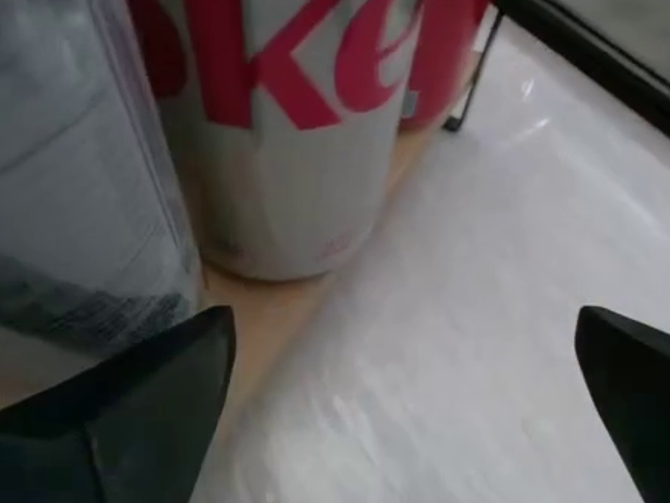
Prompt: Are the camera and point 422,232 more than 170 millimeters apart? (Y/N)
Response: Y

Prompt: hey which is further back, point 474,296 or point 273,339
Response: point 474,296

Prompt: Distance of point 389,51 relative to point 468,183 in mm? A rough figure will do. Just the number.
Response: 155

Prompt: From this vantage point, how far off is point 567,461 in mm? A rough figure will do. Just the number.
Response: 173

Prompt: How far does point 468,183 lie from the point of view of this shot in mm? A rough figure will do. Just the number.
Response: 241

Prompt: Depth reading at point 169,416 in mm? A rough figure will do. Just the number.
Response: 81

